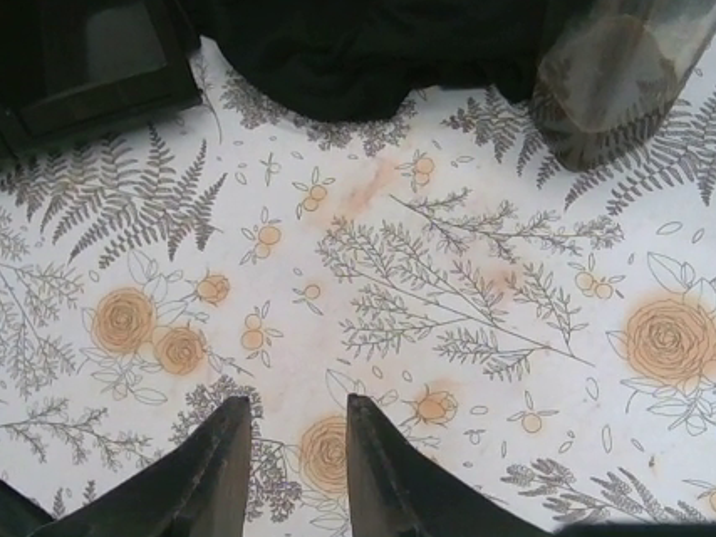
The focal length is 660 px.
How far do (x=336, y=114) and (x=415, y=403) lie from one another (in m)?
0.17

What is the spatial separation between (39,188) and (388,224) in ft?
0.74

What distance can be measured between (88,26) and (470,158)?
26.7 cm

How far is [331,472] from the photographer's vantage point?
32.9cm

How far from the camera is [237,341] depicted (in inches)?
14.09

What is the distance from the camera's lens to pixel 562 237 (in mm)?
351

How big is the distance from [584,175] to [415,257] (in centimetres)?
9.8

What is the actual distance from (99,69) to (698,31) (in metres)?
0.34

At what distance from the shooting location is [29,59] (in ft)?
1.35

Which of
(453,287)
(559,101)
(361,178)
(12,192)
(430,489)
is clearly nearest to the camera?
(430,489)

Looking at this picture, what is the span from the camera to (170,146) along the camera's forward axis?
1.324 ft

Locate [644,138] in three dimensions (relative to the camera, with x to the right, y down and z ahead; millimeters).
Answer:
(145, -65, 354)

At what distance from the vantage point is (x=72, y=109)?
1.215 ft

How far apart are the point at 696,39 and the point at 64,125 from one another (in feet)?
1.04

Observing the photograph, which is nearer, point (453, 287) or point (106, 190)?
point (453, 287)

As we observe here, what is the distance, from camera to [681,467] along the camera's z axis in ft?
1.01

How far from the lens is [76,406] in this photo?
35.9cm

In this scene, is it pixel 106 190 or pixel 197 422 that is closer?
pixel 197 422

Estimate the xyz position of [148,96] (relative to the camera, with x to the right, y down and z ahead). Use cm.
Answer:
(-11.9, -9.7, 37.3)

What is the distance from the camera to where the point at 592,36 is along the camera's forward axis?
27.6 cm

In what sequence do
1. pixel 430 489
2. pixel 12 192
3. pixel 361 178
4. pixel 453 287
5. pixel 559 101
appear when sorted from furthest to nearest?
1. pixel 12 192
2. pixel 361 178
3. pixel 453 287
4. pixel 559 101
5. pixel 430 489

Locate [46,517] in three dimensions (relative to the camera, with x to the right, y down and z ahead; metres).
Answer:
(-0.174, 0.138, 0.342)
